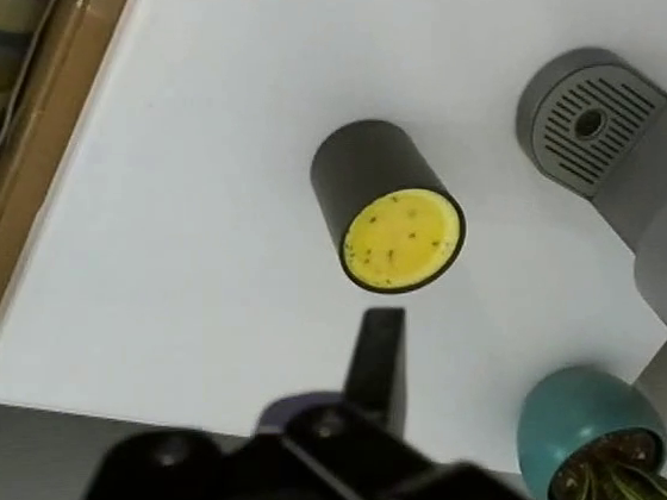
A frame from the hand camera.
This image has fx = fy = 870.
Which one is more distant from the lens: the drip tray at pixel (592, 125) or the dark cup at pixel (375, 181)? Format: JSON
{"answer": "drip tray"}
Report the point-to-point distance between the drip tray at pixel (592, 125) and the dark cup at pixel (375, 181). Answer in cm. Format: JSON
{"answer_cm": 22.2}
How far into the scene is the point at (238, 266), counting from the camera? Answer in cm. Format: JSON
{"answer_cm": 71.7}
